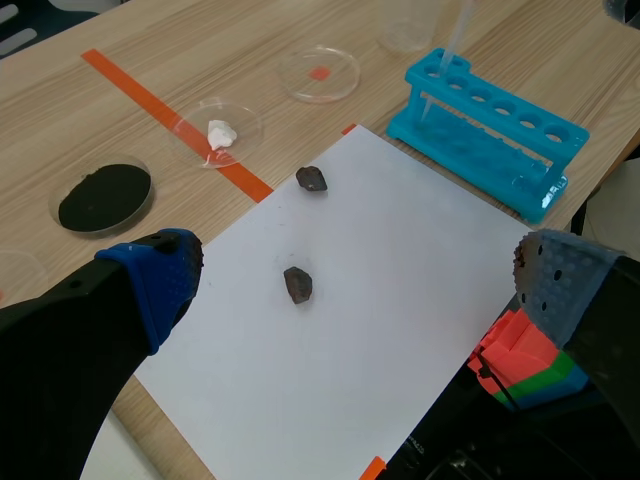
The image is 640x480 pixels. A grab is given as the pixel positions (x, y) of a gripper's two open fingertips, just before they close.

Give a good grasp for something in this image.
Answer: [[299, 208], [326, 161]]

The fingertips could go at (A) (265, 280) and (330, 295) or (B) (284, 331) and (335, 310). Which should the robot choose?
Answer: A

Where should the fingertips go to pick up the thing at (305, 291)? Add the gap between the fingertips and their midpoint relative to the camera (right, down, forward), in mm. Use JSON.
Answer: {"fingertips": [[274, 294], [324, 279]], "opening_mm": 40, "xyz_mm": [-18, 30, 302]}

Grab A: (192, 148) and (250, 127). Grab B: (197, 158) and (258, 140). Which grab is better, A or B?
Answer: A

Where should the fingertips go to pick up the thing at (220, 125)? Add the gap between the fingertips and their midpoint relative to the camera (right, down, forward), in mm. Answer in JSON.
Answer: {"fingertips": [[198, 144], [247, 132]], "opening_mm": 49, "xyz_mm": [-99, -107, 385]}

